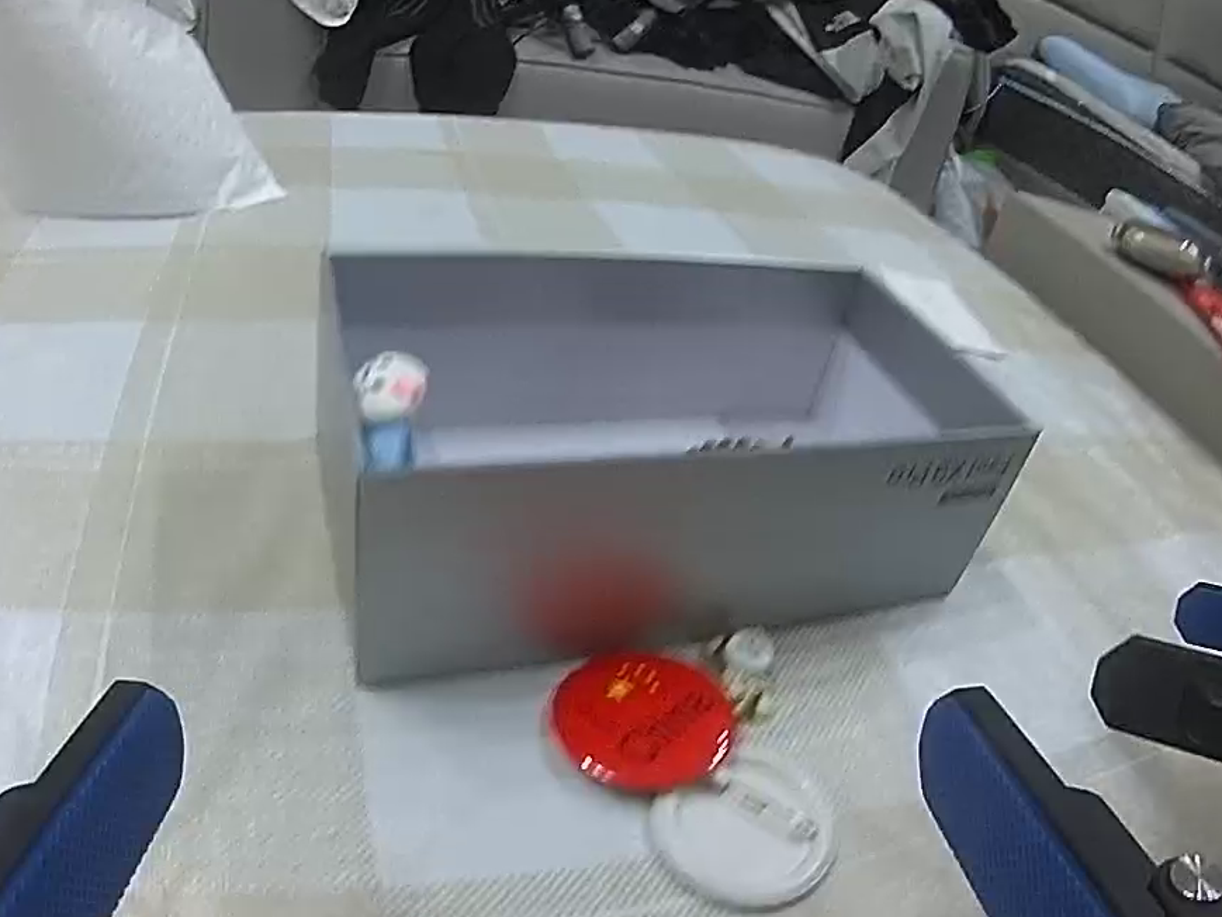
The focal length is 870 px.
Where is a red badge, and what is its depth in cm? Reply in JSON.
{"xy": [643, 723], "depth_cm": 18.5}
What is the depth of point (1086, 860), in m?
0.066
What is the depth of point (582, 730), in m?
0.183
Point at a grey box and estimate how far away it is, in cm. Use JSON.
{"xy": [557, 514], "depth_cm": 17.2}
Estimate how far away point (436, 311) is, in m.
0.242
